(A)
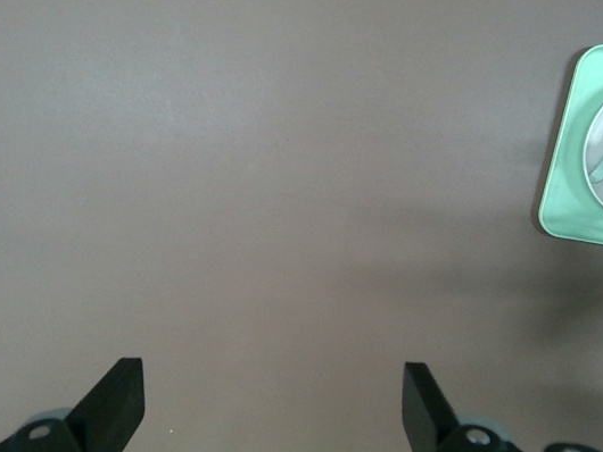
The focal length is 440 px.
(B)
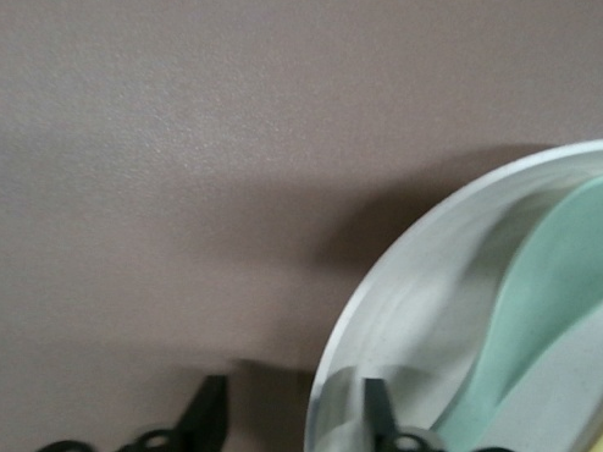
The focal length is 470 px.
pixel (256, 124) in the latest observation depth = 15.5 centimetres
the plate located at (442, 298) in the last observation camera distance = 15.5 centimetres
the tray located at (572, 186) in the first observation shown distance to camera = 61.3 centimetres
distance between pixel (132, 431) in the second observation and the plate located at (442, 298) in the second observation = 11.5 centimetres
